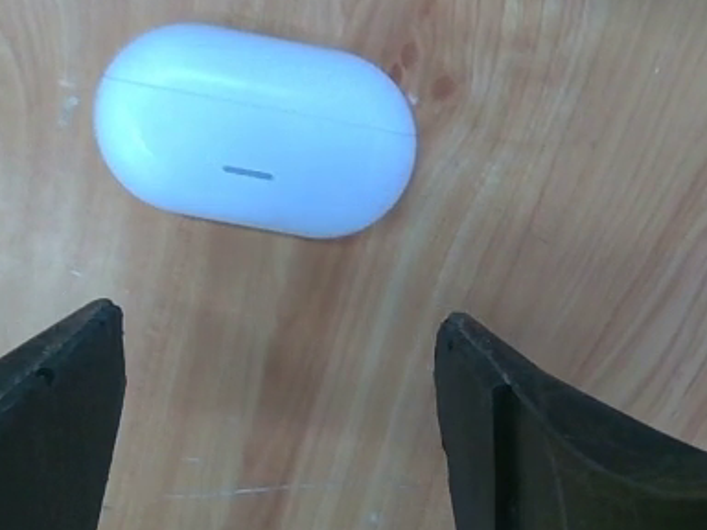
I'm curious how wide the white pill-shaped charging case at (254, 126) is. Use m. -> Around 0.039 m across.
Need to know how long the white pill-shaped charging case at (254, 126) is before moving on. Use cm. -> 6.6 cm.
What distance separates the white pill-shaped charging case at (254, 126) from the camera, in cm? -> Its depth is about 15.8 cm.
